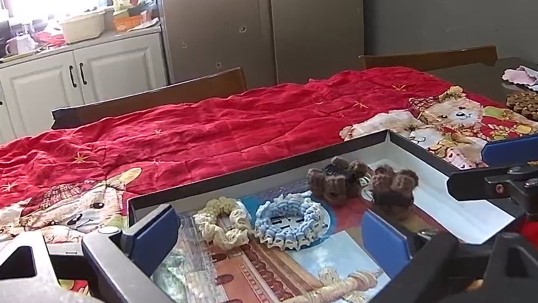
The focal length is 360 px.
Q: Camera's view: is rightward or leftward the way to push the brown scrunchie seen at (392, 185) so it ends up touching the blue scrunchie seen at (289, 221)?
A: Leftward
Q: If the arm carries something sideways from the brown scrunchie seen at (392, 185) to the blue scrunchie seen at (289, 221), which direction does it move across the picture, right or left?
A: Left
